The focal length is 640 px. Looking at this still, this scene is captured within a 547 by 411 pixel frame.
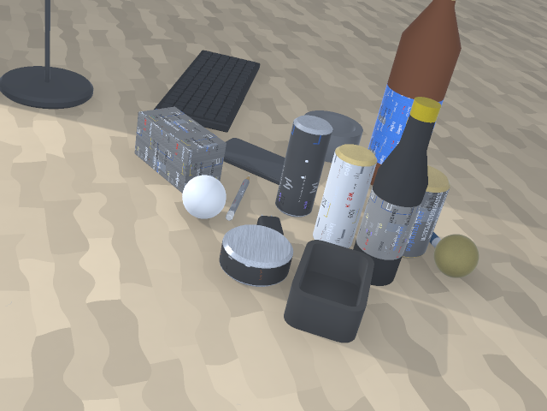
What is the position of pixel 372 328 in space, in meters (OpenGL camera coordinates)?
(0.110, -0.137, -0.714)

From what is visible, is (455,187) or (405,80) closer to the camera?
(405,80)

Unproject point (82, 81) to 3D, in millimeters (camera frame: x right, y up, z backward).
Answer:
(-330, 213, -1101)

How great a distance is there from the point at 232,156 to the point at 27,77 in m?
0.384

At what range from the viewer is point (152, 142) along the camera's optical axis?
2.983ft

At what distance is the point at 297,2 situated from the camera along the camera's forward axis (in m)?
1.995

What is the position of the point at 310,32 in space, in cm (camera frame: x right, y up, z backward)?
(10.0, 46.4, -171.8)

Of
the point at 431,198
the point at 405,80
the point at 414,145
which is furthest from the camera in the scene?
the point at 405,80

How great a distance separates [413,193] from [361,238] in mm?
89

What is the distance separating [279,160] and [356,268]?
0.983 feet

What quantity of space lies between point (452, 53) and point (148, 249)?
502 millimetres

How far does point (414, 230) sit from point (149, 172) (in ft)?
1.249

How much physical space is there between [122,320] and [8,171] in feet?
1.058

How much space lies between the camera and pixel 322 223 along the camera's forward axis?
2.682ft

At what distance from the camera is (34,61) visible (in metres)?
1.185

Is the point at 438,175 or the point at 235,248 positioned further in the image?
the point at 438,175

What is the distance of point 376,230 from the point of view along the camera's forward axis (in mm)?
750

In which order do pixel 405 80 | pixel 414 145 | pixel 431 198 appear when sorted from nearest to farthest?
1. pixel 414 145
2. pixel 431 198
3. pixel 405 80

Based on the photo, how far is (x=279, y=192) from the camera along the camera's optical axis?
2.890 feet

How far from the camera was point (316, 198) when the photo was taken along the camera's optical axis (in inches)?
37.19

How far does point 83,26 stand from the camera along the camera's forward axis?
1408mm

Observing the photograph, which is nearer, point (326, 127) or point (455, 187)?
point (326, 127)

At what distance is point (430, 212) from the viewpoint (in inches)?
31.99
